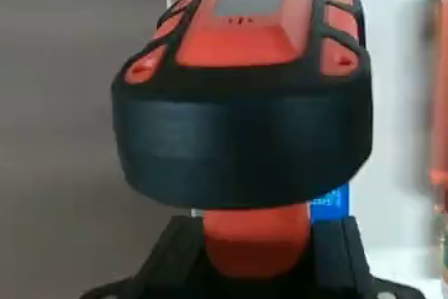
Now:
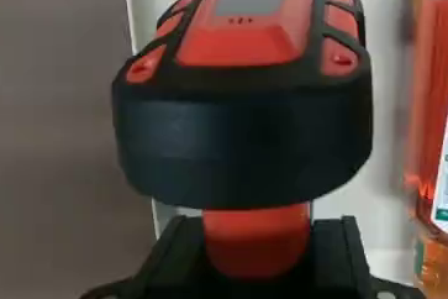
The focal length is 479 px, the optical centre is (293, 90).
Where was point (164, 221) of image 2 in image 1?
hidden
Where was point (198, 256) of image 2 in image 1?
on the gripper
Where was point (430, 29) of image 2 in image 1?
out of view
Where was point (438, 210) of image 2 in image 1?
out of view
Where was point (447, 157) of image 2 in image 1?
out of view
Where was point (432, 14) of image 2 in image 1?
out of view
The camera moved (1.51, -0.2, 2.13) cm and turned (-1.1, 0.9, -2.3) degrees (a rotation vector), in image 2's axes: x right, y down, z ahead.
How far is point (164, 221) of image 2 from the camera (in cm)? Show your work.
In image 1: hidden, so can't triangulate
Depth ≈ 32.0 cm
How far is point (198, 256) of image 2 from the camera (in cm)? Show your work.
In image 1: it moves with the camera, so can't triangulate
Depth ≈ 12.1 cm
